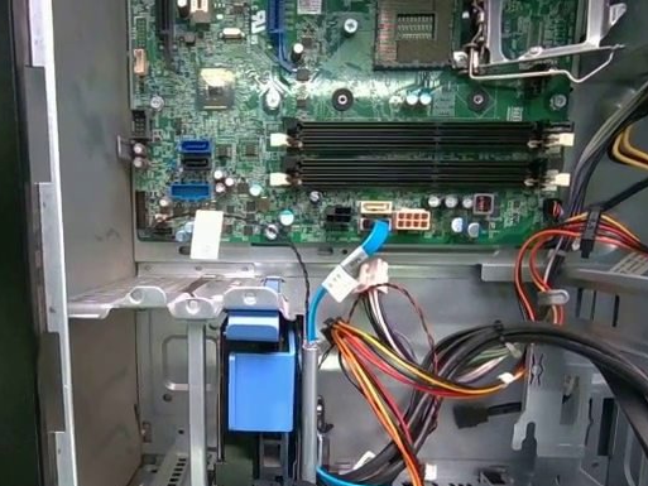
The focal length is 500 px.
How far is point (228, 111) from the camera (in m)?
0.286
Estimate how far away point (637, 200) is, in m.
0.292
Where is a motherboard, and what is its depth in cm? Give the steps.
Location: (313, 120)
Edge pixels: (133, 122), (566, 122)
Size in the image = 566 - 133 = 433 px
Actual size ≈ 24.0 cm
Distance = focal length * actual size / size in the image = 500 * 24.0 / 433 = 27.7 cm
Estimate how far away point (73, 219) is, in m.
0.223
